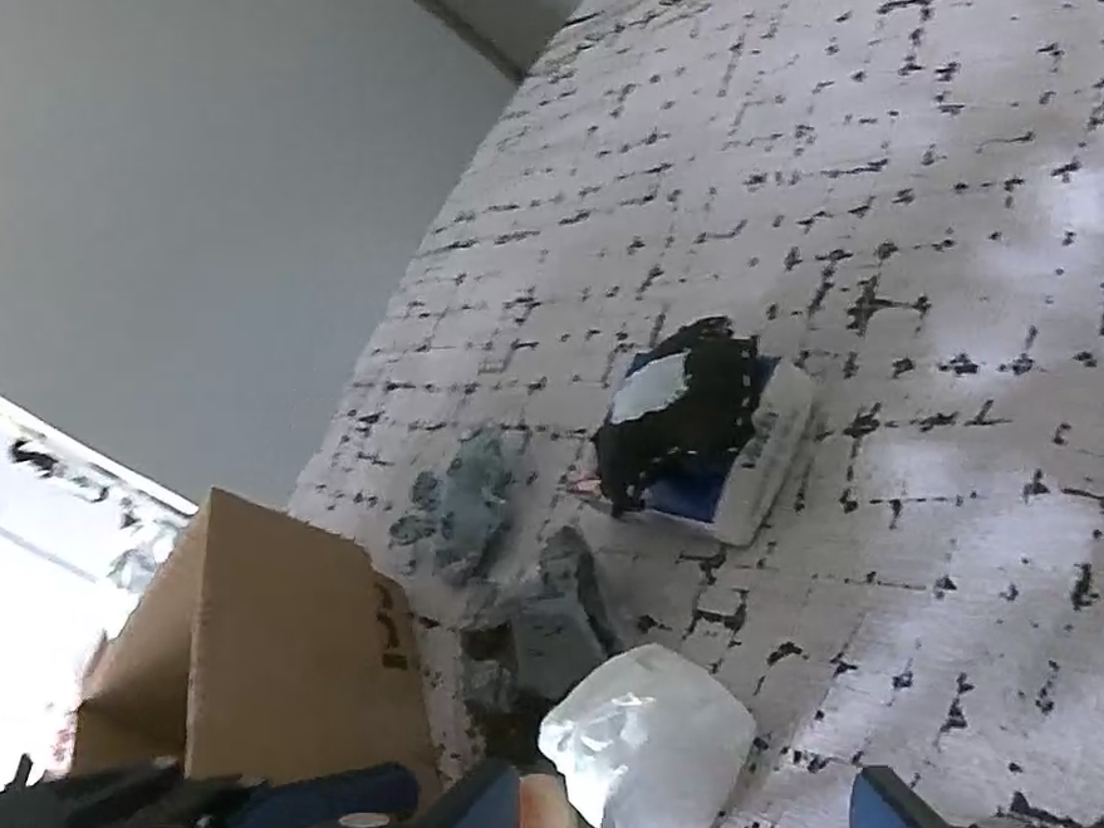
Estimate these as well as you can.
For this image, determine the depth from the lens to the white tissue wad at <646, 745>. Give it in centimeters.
20.8
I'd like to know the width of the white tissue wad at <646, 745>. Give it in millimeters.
45
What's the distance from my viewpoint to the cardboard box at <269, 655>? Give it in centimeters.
29.5
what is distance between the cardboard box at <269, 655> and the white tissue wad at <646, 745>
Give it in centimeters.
15.9
